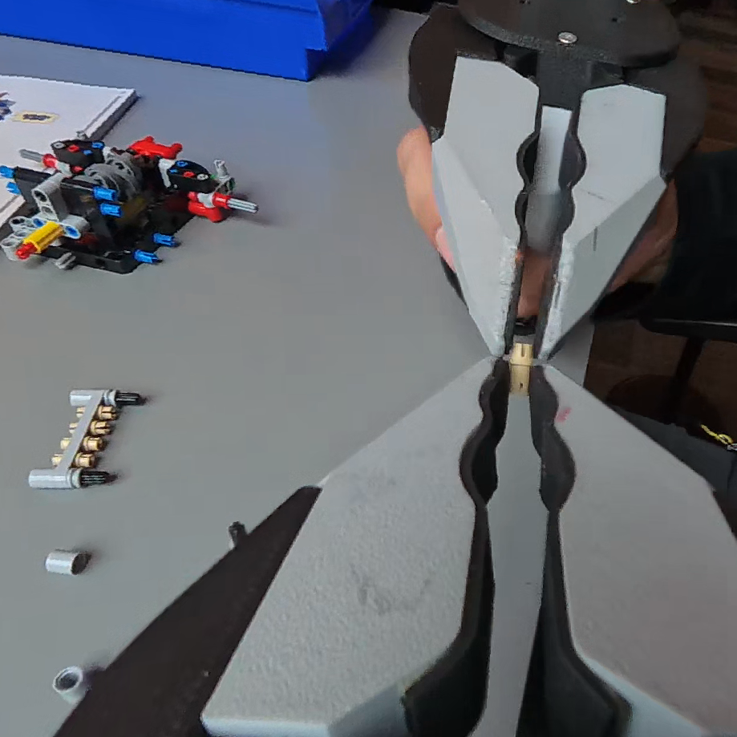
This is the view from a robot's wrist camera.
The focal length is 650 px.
The actual distance between the spot at x=724, y=366 and the spot at x=119, y=405 is close to 128.9 cm.
The actual distance between the spot at x=598, y=117 and the spot at x=560, y=470 is close to 12.3 cm.
The actual distance between the spot at x=374, y=410 and the spot at x=114, y=139 is close to 28.8 cm.
In this image, the depth of the spot at x=119, y=405 is roughly 29.0 cm.
From where the picture was taken, the spot at x=114, y=139 is about 47.0 cm away.
The spot at x=560, y=470 sits 10.1 cm from the camera.
